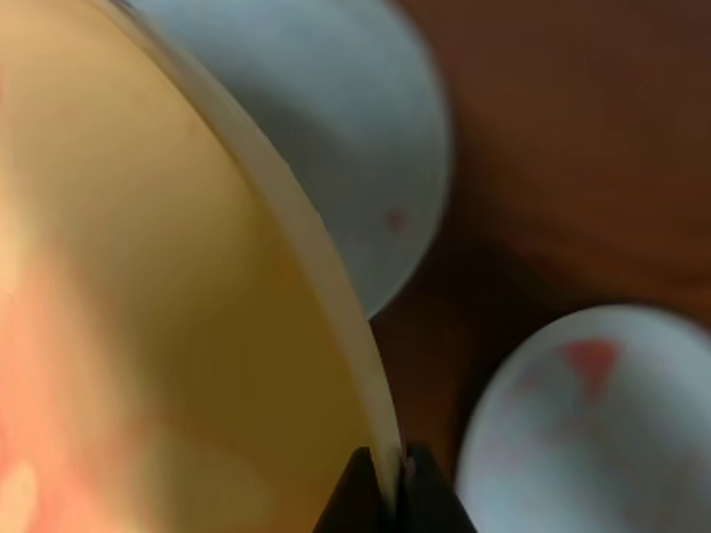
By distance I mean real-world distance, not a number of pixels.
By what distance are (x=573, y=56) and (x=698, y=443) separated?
23.7cm

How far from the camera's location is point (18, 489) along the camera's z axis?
0.451 feet

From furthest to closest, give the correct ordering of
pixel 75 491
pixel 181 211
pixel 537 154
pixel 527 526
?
pixel 537 154
pixel 527 526
pixel 75 491
pixel 181 211

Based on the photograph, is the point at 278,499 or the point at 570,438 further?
the point at 570,438

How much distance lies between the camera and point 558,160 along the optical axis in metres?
0.36

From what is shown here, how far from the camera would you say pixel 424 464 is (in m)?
0.08

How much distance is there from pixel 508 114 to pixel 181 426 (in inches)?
11.45

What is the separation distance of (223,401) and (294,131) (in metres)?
0.19

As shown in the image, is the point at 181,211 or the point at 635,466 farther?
the point at 635,466

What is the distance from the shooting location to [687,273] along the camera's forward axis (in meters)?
0.36

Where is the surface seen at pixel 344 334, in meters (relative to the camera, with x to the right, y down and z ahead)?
(-0.002, 0.010, 0.093)

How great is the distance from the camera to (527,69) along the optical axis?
1.209 feet

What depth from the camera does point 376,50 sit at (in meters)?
0.28

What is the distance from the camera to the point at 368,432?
0.09 metres

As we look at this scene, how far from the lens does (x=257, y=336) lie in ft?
0.35

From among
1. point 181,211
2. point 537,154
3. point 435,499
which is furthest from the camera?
point 537,154

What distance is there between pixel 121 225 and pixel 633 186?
331 mm

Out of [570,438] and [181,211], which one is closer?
[181,211]

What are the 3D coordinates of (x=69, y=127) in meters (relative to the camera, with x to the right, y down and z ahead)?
(-0.051, -0.025, 0.113)

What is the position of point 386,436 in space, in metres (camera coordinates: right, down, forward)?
(0.004, 0.024, 0.089)

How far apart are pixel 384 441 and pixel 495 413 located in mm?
208

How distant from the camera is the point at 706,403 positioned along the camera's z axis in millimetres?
316

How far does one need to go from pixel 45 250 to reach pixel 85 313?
0.048 ft
